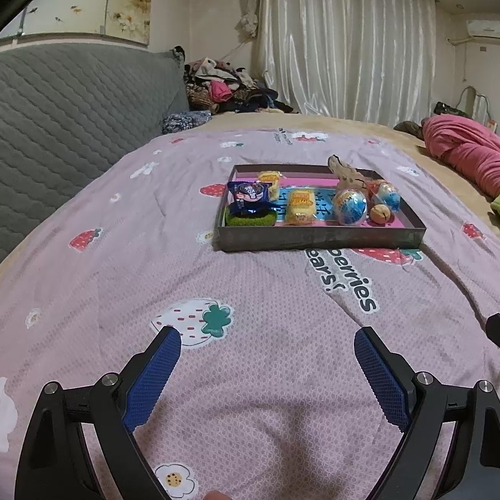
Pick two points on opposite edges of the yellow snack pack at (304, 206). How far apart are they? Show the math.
Real size ≈ 4.2 cm
Edges: (286, 206), (315, 206)
Apparent size = 315 − 286 = 29 px
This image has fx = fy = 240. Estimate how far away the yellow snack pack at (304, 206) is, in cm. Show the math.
Depth = focal length × real size / apparent size = 240 × 4.2 / 29 = 34.8 cm
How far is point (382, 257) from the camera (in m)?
0.294
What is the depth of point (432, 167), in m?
0.665
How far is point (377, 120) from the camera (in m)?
2.250
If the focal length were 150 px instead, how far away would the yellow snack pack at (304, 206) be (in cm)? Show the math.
Depth = focal length × real size / apparent size = 150 × 4.2 / 29 = 21.7 cm
